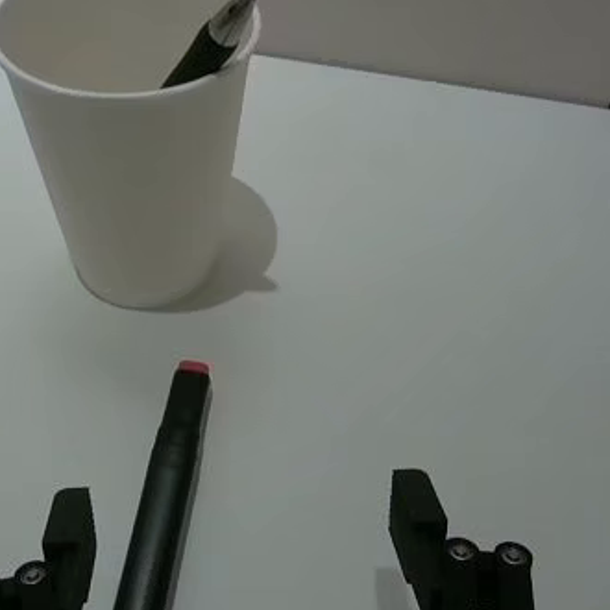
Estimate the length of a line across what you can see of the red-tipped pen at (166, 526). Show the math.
Actual size ≈ 1.7 cm
Edges: (135, 519), (187, 531)
Size in pixels = √((187 − 135)² + (531 − 519)²) = 53 px
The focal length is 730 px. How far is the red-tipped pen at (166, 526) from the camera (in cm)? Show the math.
Depth = focal length × actual size / size in pixels = 730 × 1.7 / 53 = 23.4 cm
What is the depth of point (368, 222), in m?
0.34
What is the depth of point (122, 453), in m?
0.26
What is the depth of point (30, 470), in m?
0.25
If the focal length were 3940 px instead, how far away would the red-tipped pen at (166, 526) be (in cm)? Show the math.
Depth = focal length × actual size / size in pixels = 3940 × 1.7 / 53 = 126.4 cm
